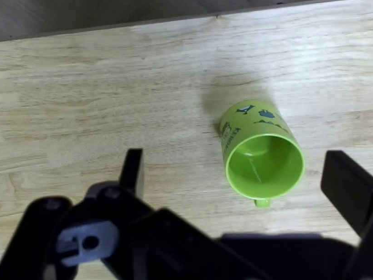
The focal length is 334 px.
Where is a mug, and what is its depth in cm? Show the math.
Pixel: (263, 160)
Opposite edges: (230, 107), (282, 195)
Apparent span = √((282 - 230)² + (195 - 107)²) = 102 px
Real span ≈ 12.2 cm
Distance = focal length · real span / apparent span = 334 · 12.2 / 102 = 39.9 cm
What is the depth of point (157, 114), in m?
0.444
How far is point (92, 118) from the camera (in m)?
0.451
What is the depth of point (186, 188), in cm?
49.3
